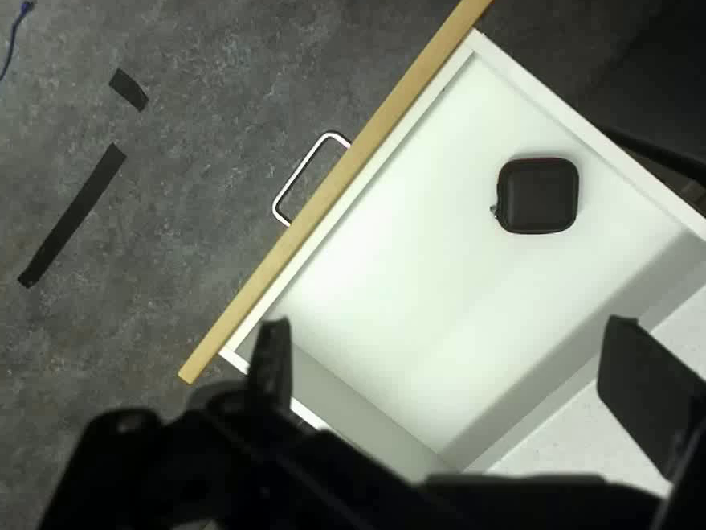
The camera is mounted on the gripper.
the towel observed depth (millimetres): no towel in view
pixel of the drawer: (424, 284)
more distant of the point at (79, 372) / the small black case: point at (79, 372)
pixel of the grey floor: (6, 363)
